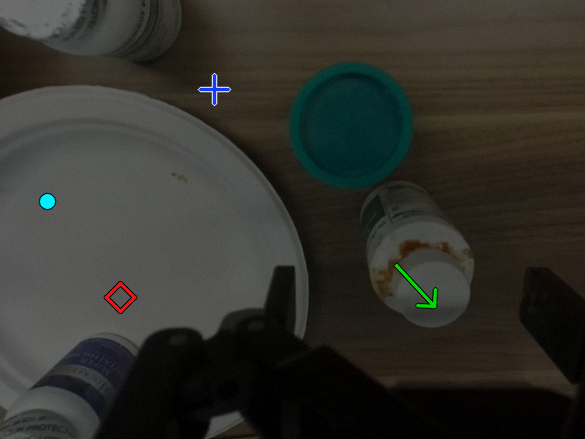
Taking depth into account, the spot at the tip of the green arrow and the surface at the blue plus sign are 15.6 cm apart.
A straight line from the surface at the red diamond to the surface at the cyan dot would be 6.8 cm long.
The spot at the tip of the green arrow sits 15.7 cm from the camera.
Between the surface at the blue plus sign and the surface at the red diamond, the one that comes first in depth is the surface at the blue plus sign.
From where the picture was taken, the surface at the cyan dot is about 26.2 cm away.
